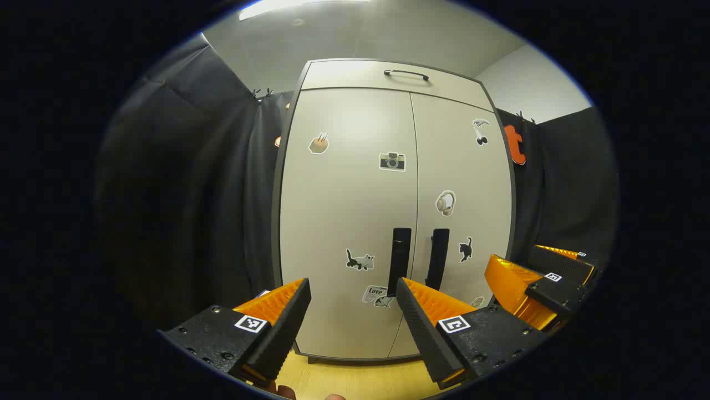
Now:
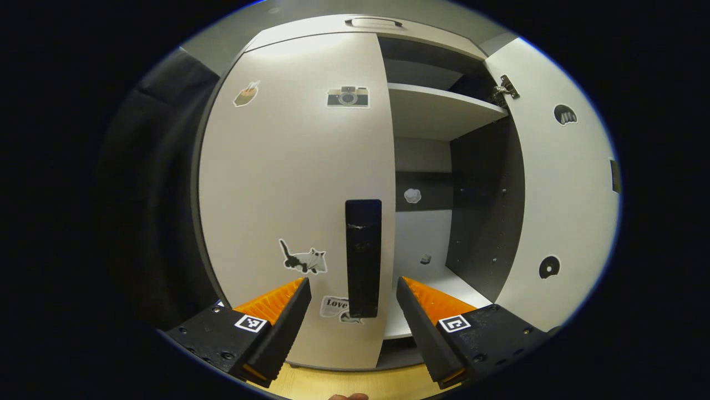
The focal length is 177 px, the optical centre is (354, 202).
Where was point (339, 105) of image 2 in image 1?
[387, 168]
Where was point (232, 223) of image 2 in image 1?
[310, 237]
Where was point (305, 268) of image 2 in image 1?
[360, 267]
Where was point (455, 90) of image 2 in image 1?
hidden
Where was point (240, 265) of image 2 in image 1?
[309, 266]
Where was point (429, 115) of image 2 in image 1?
hidden
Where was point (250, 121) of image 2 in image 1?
[327, 169]
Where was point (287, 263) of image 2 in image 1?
[348, 264]
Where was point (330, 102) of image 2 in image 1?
[382, 165]
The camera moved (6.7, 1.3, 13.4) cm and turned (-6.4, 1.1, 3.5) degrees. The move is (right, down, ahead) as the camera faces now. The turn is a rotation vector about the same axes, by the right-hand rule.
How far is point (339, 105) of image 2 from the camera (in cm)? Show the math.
Same point in image 1: (387, 168)
Lens distortion: too large to triangulate
Depth ~ 16.9 cm
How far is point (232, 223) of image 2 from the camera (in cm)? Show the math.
Same point in image 1: (310, 237)
Lens distortion: too large to triangulate
Depth ~ 17.8 cm
